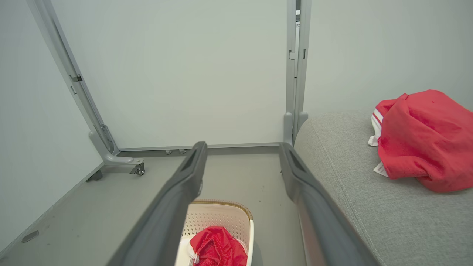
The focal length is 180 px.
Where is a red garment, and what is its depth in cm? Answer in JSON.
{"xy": [219, 249], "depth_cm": 49.6}
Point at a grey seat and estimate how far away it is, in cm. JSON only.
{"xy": [411, 222], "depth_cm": 21.6}
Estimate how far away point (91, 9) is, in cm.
70.7
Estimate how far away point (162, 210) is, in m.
0.068
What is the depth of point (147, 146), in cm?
100.6
